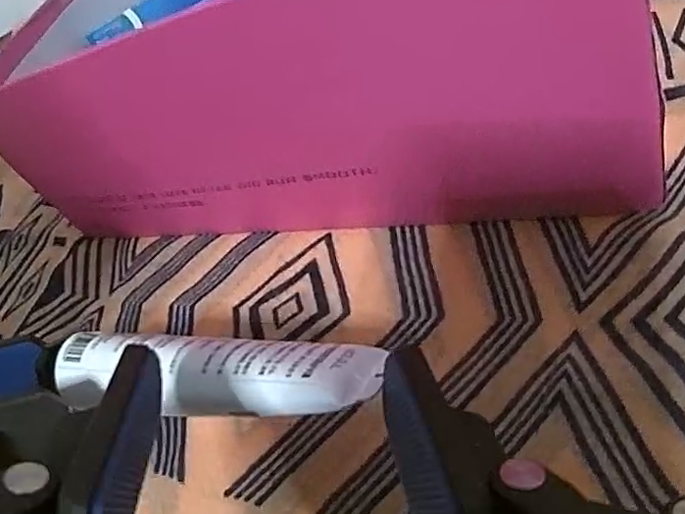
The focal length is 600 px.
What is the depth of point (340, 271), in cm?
21.9
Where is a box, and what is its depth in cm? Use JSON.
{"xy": [440, 52], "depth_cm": 14.9}
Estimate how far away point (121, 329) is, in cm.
25.8
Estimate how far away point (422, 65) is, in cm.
15.5
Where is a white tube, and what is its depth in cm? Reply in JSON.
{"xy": [206, 375], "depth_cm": 13.8}
